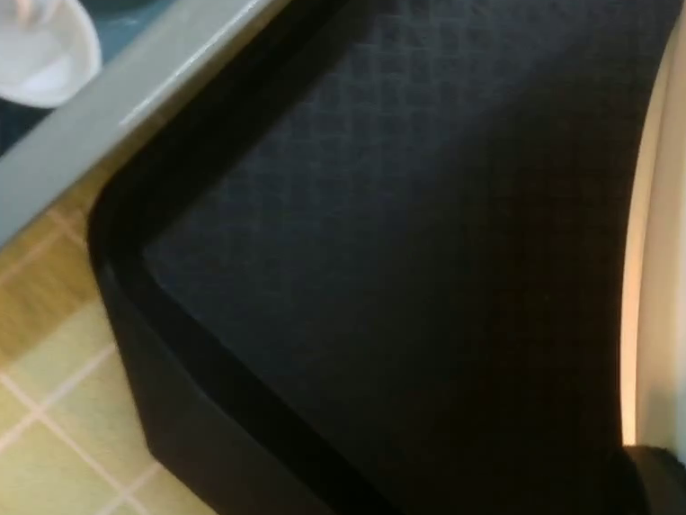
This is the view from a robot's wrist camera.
Guess how far the point at (x=413, y=351) is from the lens. I need it in cm. No need to be exact. ~28 centimeters
Estimate how far from the lens the point at (x=209, y=423) is. I need it in cm. No need to be exact. ~26 centimeters
what is distance of the point at (x=458, y=135) to the camera
I need it in cm. No need to be exact. ~28 centimeters
Tell me the distance from the viewpoint to the point at (x=519, y=155). I need it in cm. No need to be exact. ~29 centimeters
how far apart the point at (x=441, y=465) and the point at (x=209, y=423)
I need it in cm. No need to be exact. ~8 centimeters
Depth to the point at (x=588, y=113), please. I need it in cm. No need to be exact. ~29 centimeters
